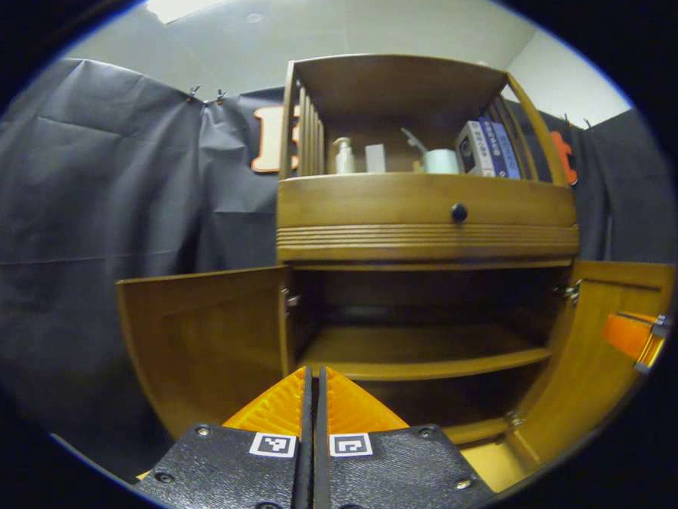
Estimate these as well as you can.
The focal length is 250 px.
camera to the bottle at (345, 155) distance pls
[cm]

47.8 cm or so.

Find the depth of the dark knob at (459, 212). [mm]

It's about 292 mm away.

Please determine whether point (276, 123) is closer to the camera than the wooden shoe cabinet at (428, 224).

no

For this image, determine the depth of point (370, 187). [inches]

Maybe 12.4 in.

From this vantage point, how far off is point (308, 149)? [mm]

It's about 462 mm away.

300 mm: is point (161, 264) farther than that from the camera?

yes

